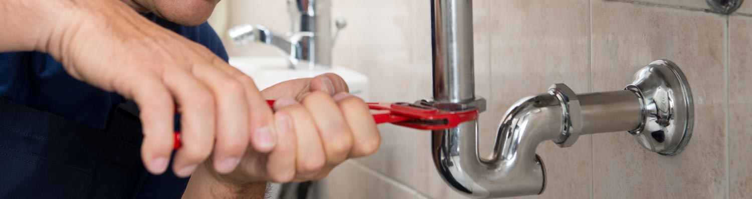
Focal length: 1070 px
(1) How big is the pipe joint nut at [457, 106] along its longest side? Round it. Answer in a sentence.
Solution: Measured along its longest side, the pipe joint nut at [457, 106] is about 2 inches.
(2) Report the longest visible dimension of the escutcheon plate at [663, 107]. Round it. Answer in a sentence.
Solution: Along its longest axis, the escutcheon plate at [663, 107] measures 3 inches.
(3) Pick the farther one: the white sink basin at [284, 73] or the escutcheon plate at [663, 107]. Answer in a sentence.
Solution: Comparing the white sink basin at [284, 73] with the escutcheon plate at [663, 107], the object at greater depth is the white sink basin.
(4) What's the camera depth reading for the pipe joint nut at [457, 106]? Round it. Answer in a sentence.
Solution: Seen from the camera, the pipe joint nut at [457, 106] lies at a depth of 31 inches.
